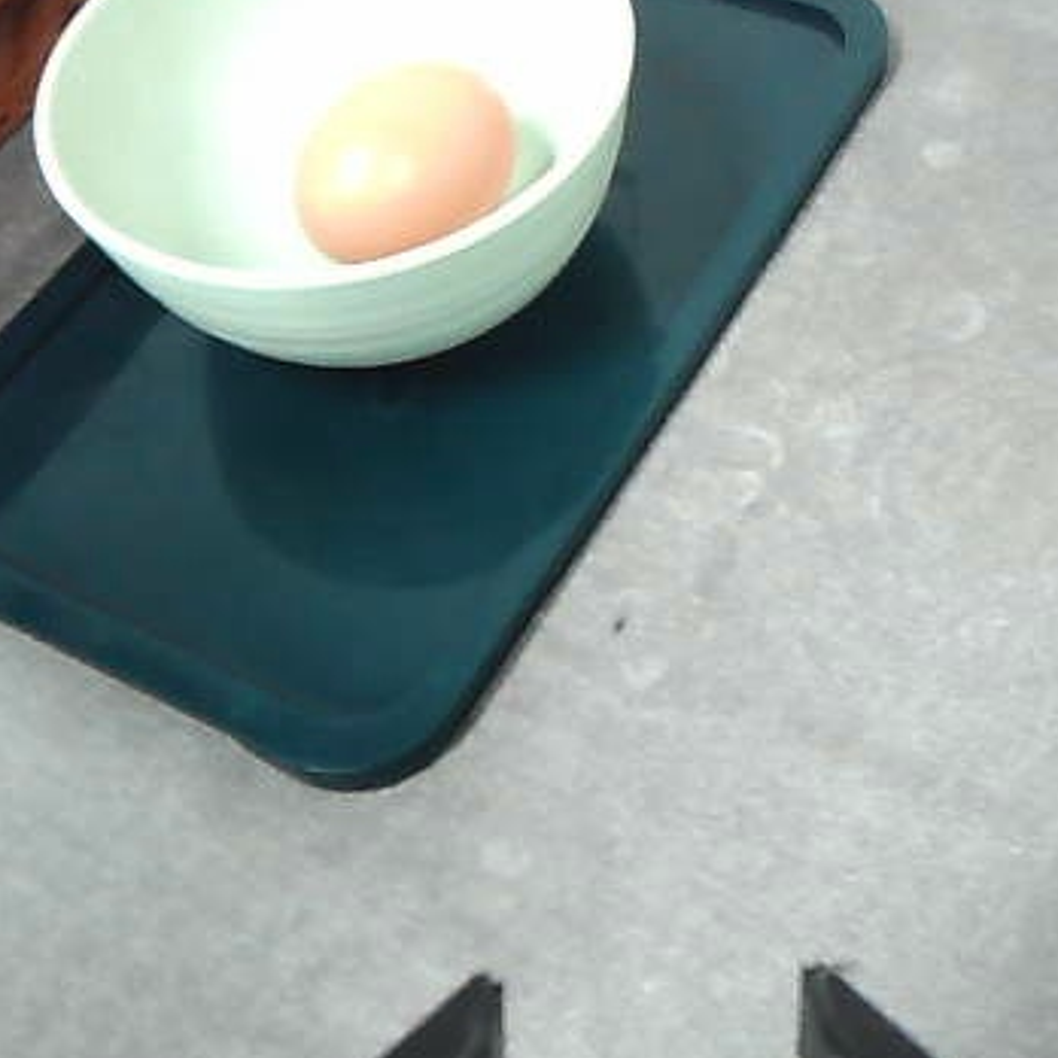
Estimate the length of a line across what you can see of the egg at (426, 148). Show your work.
Physical size ≈ 5.3 cm
Opposite edges: (298, 197), (508, 118)
Size in the image = √((508 − 298)² + (197 − 118)²) = 224 px
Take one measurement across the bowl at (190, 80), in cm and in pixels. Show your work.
Physical size ≈ 12.1 cm
Opposite edges: (41, 162), (612, 162)
Size in the image = 612 − 41 = 571 px
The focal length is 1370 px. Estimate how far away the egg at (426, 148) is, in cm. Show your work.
Depth = focal length × physical size / size in the image = 1370 × 5.3 / 224 = 32.4 cm
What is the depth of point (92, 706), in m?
0.305
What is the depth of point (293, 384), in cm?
34.0
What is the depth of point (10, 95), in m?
0.383
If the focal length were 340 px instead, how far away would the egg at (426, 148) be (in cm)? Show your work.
Depth = focal length × physical size / size in the image = 340 × 5.3 / 224 = 8.0 cm
